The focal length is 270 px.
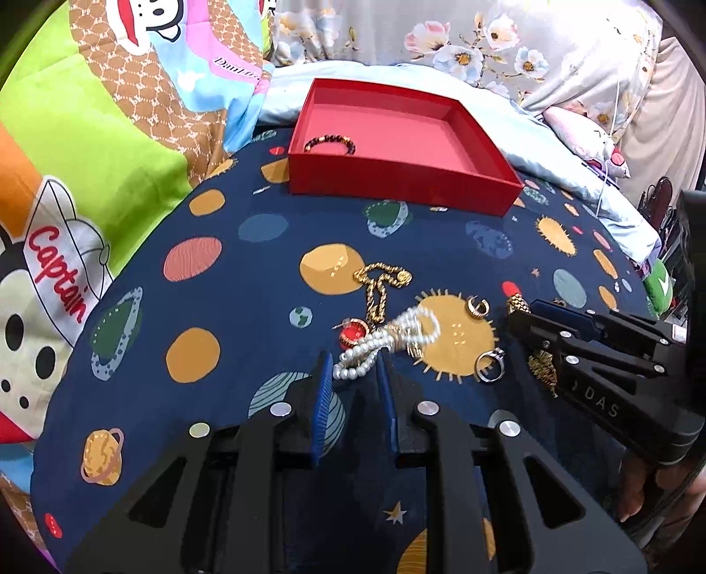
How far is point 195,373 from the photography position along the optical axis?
124 mm

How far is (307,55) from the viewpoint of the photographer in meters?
0.826

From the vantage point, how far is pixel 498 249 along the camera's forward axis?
22.6cm

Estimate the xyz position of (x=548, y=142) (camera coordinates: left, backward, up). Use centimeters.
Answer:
(-67.0, -65.4, 49.8)

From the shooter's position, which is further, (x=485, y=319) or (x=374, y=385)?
(x=485, y=319)

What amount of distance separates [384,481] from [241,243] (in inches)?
7.20

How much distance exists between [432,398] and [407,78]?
1090 mm

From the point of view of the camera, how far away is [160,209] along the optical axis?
0.210 meters

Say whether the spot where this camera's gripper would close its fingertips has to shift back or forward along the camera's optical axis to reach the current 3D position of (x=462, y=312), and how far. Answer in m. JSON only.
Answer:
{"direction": "forward", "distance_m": 0.046}

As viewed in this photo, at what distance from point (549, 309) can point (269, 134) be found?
0.418 meters

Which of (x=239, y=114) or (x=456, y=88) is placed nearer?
(x=239, y=114)

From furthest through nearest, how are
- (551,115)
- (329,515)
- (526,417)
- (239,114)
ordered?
1. (551,115)
2. (239,114)
3. (526,417)
4. (329,515)

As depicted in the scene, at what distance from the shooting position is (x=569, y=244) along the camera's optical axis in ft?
0.873

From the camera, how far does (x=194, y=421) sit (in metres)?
0.107

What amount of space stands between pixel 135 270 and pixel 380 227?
0.677ft

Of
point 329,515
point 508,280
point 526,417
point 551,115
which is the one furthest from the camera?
point 551,115

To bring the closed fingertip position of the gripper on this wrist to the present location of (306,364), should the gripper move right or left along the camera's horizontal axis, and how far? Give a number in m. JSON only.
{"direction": "left", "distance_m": 0.025}

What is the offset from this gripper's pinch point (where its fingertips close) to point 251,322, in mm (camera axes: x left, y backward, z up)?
(60, -20, 14)

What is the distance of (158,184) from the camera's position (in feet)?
0.644

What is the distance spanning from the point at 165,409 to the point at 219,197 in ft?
0.653

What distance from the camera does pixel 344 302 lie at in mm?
170

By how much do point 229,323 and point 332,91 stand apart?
1.258 feet

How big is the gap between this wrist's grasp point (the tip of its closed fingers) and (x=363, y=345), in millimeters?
10

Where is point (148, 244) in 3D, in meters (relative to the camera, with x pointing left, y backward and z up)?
(0.175, -0.182, 0.036)

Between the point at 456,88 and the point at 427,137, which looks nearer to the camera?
the point at 427,137

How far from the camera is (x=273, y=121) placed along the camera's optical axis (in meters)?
0.362

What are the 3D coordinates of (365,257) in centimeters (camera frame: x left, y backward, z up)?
(-0.9, -19.8, 2.2)
